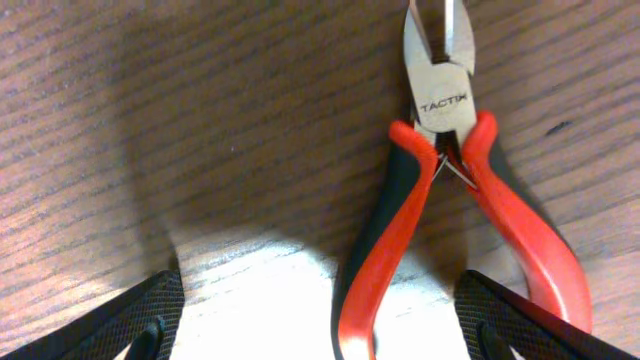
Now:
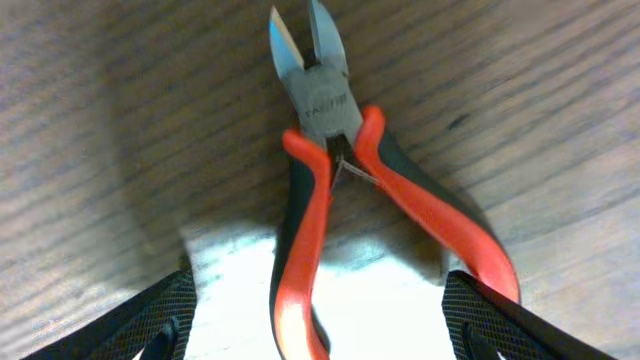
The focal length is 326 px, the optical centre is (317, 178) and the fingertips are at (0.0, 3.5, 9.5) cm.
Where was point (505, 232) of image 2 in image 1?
[589, 246]
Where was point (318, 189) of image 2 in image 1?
[422, 183]
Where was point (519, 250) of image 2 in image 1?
[601, 268]
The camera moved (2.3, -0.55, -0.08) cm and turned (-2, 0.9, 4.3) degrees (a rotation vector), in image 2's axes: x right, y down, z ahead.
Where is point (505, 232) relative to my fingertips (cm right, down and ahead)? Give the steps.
Match in image 1: (589, 246)
Lens distortion: small
Corrected for the turn = (589, 246) rotated by (2, -0.9, -4.3) degrees = (583, 213)
Shift in x = 583 - 505 = 78 px
Pixels from centre = 583 - 317 = 266 px
Depth = (focal length · move right - pixels from centre · move ahead) / shift = (326 · 2.3 - 266 · (-0.08)) / 78 = (749.8 - (-21.28)) / 78 = 771.08 / 78 = 9.9 cm
Right of the camera = (x - centre x) · depth / focal length = (505 - 317) · 9.9 / 326 = 5.7 cm
Down from the camera = (y - centre y) · depth / focal length = (232 - 178) · 9.9 / 326 = 1.6 cm
From the fingertips = (right, down, depth) - fingertips = (5.7, 1.6, 9.9) - (0.0, 3.5, 9.5) = (5.7, -1.9, 0.4) cm
Would the fingertips close on that exact spot? no
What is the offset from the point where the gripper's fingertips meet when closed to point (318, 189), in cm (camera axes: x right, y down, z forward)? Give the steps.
Match in image 1: (422, 183)
Lens distortion: small
Corrected for the turn = (422, 183) rotated by (2, -0.9, -4.3) degrees = (416, 164)
Shift in x = 416 - 318 = 98 px
Pixels from centre = 416 - 317 = 99 px
Depth = (focal length · move right - pixels from centre · move ahead) / shift = (326 · 2.3 - 99 · (-0.08)) / 98 = (749.8 - (-7.92)) / 98 = 757.72 / 98 = 7.7 cm
Right of the camera = (x - centre x) · depth / focal length = (318 - 317) · 7.7 / 326 = 0.0 cm
Down from the camera = (y - centre y) · depth / focal length = (189 - 178) · 7.7 / 326 = 0.3 cm
From the fingertips = (right, down, depth) - fingertips = (0.0, 0.3, 7.7) - (0.0, 3.5, 9.5) = (0.0, -3.2, -1.8) cm
Would the fingertips close on that exact spot? no
